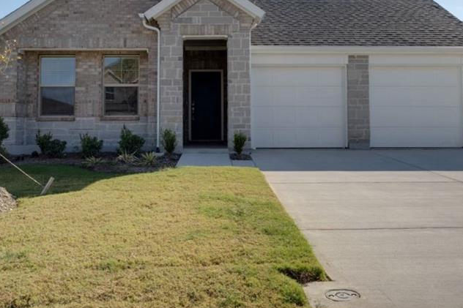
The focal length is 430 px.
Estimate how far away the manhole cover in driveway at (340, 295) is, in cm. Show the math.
Edge pixels: (324, 295), (360, 295)
Actual size ~ 29.5 cm
Size in pixels = 360 - 324 = 36 px
Distance from the camera = focal length * actual size / size in pixels = 430 * 29.5 / 36 = 352.4 cm
